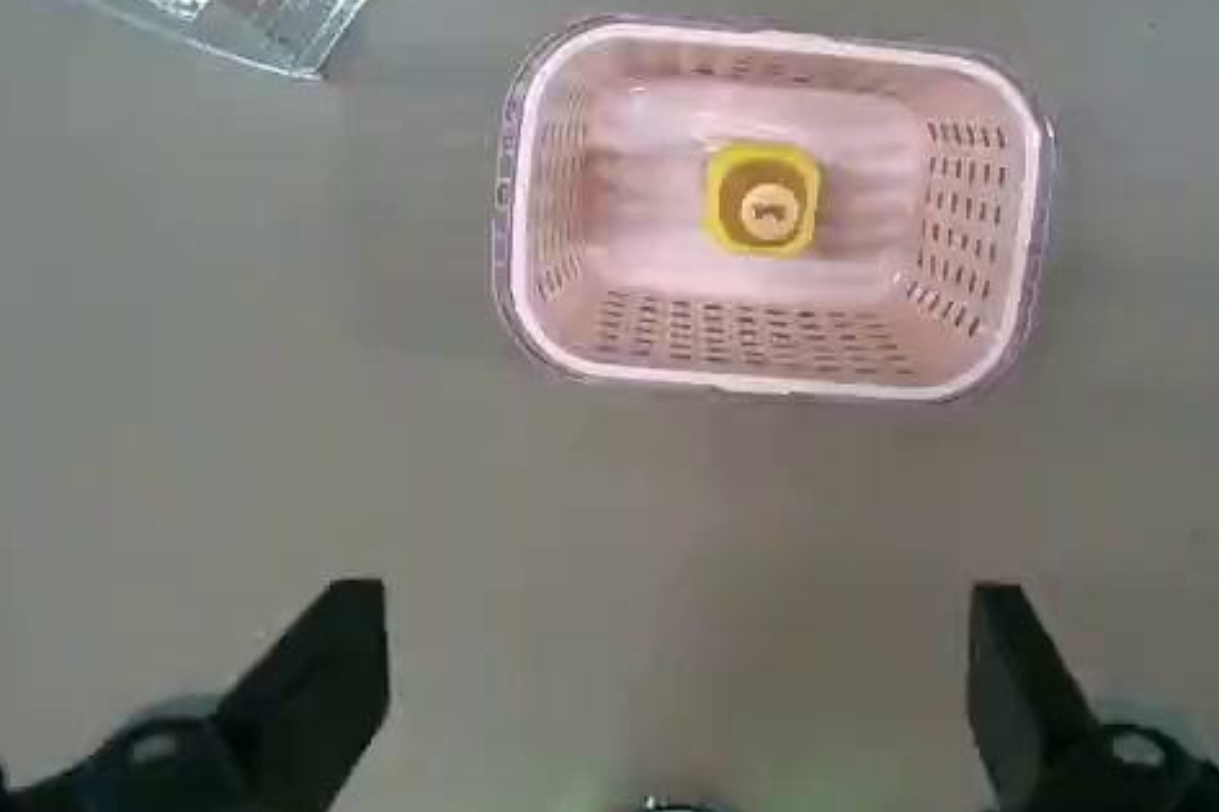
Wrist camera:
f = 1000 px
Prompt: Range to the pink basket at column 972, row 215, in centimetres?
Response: About 61.8 cm from the camera.

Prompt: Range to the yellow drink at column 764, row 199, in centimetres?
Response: About 49.3 cm from the camera.

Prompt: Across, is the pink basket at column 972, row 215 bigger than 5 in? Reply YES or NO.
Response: YES

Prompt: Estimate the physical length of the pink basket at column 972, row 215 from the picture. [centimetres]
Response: Roughly 30.1 cm at its longest.

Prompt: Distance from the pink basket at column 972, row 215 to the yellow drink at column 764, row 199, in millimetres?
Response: Best guess: 182 mm.

